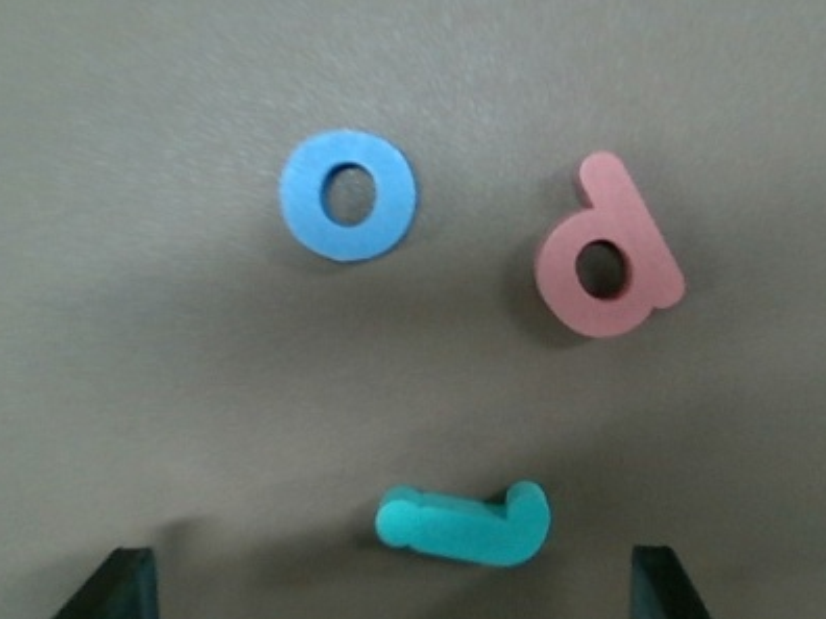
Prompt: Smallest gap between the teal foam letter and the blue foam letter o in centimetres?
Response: 4 cm

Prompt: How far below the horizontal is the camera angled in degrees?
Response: 83 deg

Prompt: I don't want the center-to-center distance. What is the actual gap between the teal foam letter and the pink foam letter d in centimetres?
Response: 3 cm

